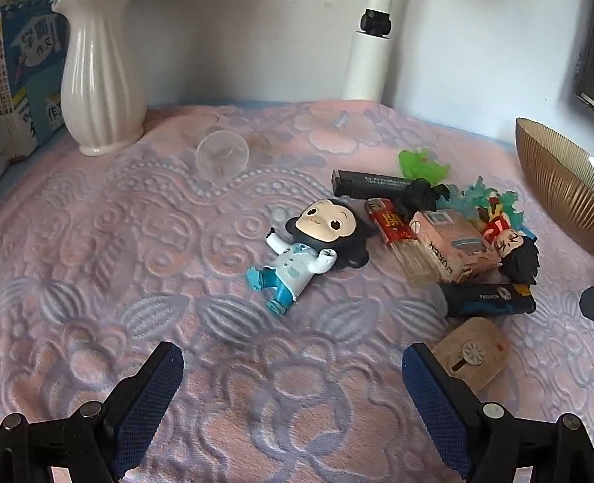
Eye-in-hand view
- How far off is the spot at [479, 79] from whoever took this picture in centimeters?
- ~37.3 cm.
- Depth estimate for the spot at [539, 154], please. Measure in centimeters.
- ~22.0 cm.
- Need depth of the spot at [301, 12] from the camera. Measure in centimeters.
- ~31.3 cm.
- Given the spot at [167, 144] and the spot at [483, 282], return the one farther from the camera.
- The spot at [167, 144].
